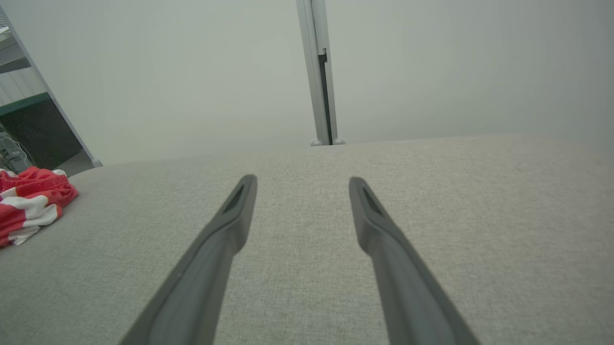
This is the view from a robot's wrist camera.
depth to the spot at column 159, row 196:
0.36 meters
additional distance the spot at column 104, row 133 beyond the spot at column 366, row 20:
0.34 meters
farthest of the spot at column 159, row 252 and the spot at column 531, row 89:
the spot at column 531, row 89
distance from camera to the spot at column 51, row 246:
0.30 meters
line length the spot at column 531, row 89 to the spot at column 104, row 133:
1.41 meters
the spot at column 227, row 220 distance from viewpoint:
0.08 meters
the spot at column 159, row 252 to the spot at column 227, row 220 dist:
0.23 meters
